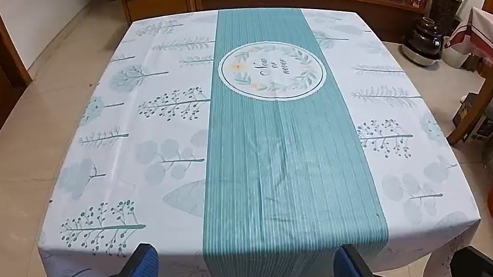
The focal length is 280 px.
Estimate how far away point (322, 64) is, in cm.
50.4
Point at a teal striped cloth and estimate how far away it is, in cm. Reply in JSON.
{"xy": [290, 191], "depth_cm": 34.8}
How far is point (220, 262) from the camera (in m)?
0.32
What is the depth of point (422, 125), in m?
0.41
